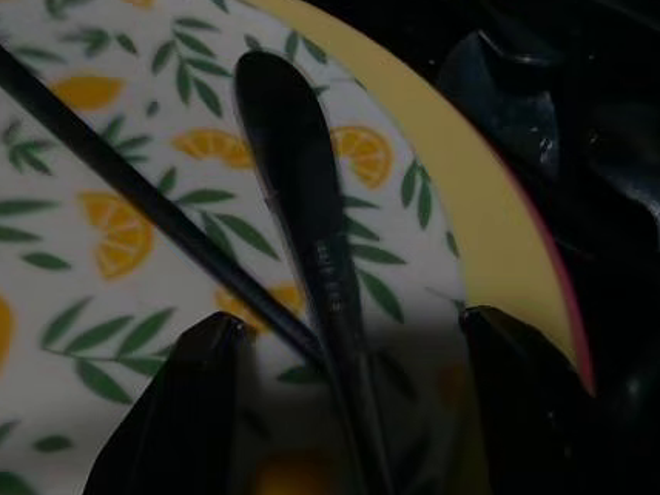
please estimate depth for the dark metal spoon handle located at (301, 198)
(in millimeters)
The distance from the camera to the dark metal spoon handle located at (301, 198) is 128 mm.
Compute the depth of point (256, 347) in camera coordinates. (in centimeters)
From where the picture was taken, point (256, 347) is about 11.2 cm away.
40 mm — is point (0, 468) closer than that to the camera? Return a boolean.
False
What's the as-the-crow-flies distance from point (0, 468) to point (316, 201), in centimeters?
The segment joining point (0, 468) and point (316, 201) has a length of 7.4 cm.
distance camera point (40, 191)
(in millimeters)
Point (40, 191) is at a depth of 128 mm.
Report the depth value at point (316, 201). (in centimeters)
Point (316, 201) is at a depth of 12.9 cm.
